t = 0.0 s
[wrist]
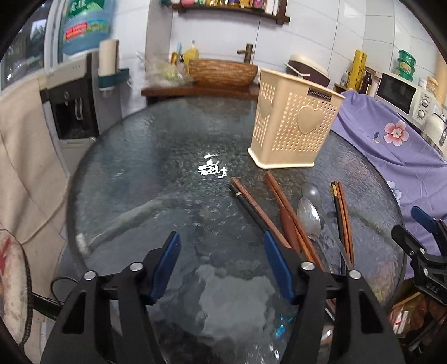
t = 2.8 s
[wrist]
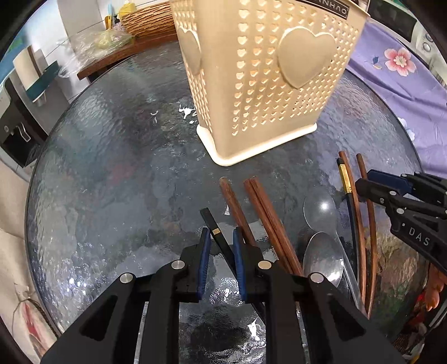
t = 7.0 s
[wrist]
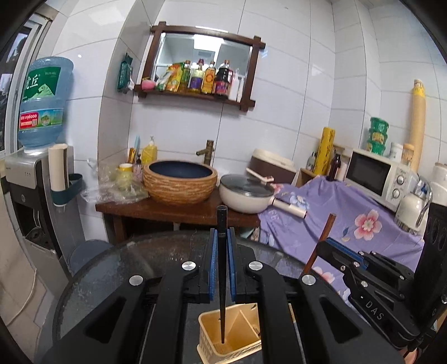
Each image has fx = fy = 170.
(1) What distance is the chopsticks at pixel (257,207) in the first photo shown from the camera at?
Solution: 8.1 inches
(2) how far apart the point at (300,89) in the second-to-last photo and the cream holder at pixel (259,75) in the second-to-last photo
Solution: 1.8 inches
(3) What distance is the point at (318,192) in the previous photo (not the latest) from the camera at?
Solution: 5.7 inches
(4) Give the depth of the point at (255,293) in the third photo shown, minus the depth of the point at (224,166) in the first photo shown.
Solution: -8.5 inches
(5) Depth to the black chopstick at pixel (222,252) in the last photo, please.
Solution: 4.5 inches
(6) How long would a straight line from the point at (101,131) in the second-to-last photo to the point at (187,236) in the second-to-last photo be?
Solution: 7.9 inches
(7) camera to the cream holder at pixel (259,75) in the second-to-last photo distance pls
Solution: 3.2 inches
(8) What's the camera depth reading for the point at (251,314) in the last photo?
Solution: 9.5 inches
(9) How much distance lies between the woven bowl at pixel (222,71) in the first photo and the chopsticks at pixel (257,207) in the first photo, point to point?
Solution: 29.2 inches
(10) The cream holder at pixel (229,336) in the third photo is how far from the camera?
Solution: 9.0 inches
